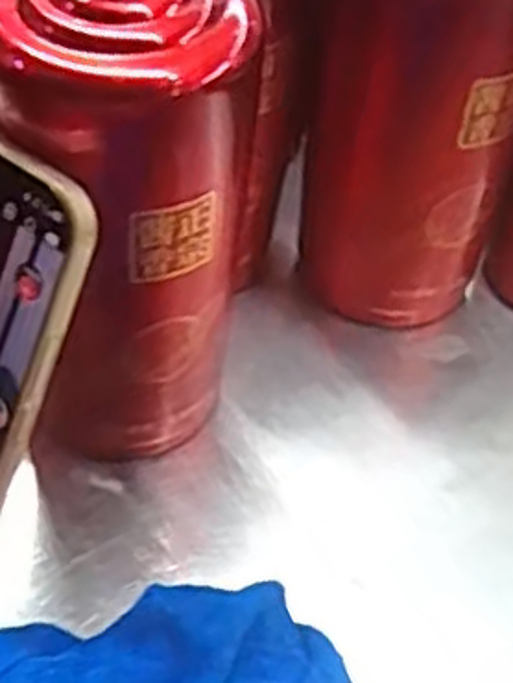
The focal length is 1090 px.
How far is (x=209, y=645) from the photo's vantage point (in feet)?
1.100

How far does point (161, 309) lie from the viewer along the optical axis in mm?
355

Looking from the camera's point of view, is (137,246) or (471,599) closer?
(137,246)

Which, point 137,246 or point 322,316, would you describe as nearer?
point 137,246

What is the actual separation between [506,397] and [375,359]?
0.054 metres

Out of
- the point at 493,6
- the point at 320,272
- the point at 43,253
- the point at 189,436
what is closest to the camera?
the point at 43,253

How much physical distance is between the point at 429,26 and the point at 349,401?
0.489ft

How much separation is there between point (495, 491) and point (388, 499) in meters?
0.041

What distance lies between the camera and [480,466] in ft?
1.396

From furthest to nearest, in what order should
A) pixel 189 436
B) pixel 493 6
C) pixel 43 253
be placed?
pixel 189 436 → pixel 493 6 → pixel 43 253

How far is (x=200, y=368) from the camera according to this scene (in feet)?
1.288

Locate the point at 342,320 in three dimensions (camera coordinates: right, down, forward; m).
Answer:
(0.037, -0.009, 0.479)

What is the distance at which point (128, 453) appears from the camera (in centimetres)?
41.1

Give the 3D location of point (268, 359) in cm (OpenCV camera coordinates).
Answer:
(0.5, 0.7, 46.2)

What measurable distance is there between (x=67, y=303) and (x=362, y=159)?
6.55 inches

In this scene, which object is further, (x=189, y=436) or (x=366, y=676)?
(x=189, y=436)

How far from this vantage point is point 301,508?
1.334 feet

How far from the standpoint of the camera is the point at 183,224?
1.085 ft

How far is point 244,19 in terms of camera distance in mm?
319

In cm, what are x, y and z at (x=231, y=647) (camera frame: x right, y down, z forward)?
(-0.8, 9.2, 33.7)

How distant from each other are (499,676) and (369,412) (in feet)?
0.362

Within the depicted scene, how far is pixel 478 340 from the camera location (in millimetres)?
468

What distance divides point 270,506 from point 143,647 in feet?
0.289
